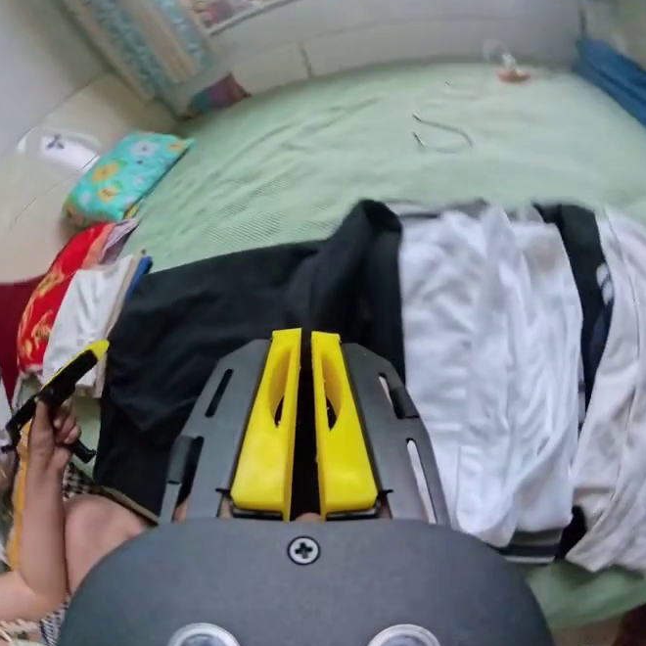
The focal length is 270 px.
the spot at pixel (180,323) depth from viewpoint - 16.0 inches.
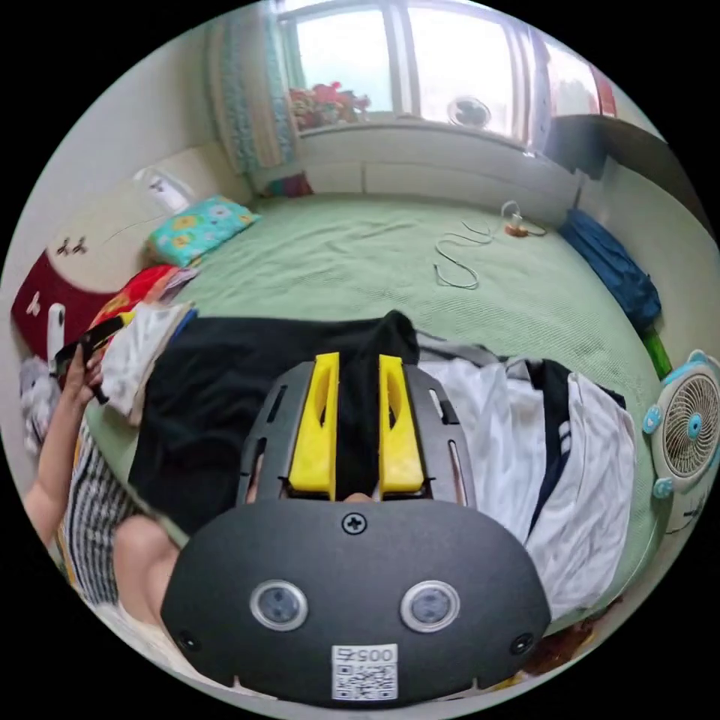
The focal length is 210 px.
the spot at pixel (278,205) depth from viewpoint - 37.9 inches.
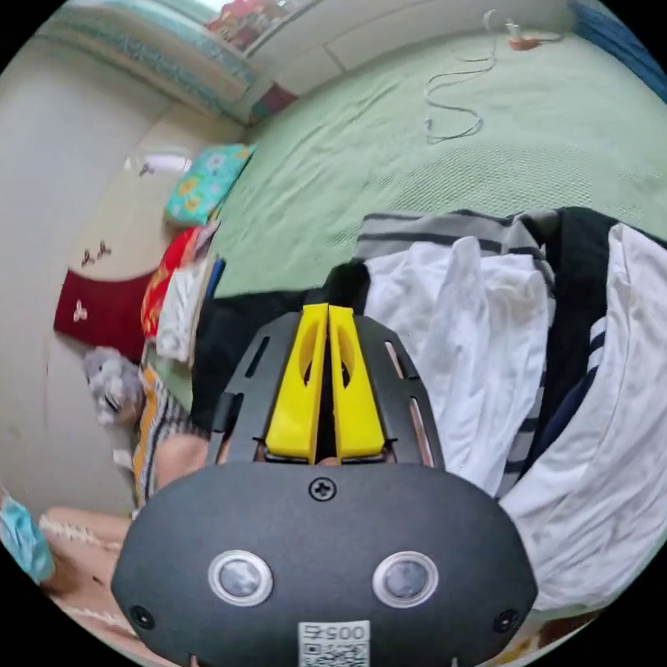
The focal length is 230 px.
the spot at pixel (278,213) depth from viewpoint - 20.1 inches.
